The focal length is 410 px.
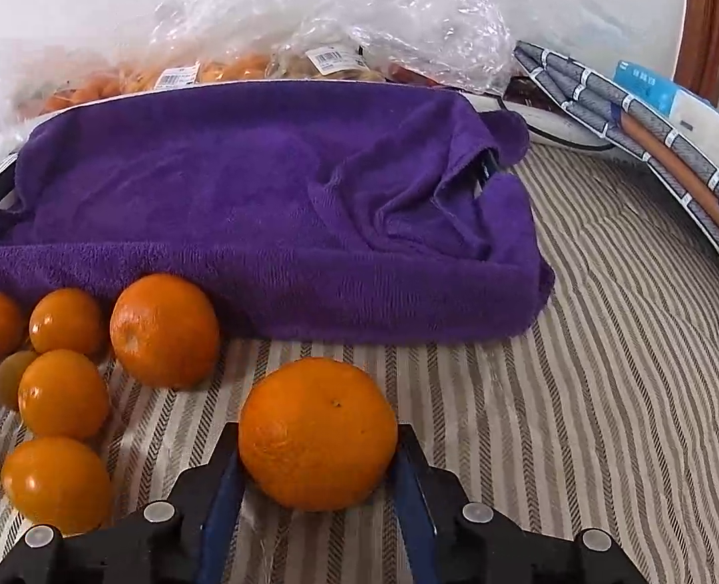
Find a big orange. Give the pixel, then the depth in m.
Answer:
(317,443), 0.093 m

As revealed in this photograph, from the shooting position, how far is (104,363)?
14.0 centimetres

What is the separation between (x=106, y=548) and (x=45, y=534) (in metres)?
0.013

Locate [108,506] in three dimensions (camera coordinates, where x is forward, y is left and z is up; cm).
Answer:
(9.3, 7.4, -6.3)

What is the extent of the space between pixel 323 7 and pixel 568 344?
37.2 centimetres

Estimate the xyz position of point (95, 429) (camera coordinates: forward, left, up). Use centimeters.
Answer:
(11.1, 8.8, -4.5)

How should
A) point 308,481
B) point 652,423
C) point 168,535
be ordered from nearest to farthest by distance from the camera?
point 168,535, point 308,481, point 652,423

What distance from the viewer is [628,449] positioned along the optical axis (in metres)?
0.124

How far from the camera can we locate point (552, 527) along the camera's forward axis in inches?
4.14

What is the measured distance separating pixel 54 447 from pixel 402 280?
0.402 ft

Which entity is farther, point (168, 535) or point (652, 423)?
point (652, 423)

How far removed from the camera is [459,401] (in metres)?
0.138

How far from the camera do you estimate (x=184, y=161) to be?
24.8cm

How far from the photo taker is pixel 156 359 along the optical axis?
117mm

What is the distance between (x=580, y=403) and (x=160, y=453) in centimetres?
15.4

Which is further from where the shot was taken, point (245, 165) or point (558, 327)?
point (245, 165)

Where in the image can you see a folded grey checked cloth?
(710, 196)

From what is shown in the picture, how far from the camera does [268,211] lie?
8.03 inches

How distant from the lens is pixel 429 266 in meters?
0.132
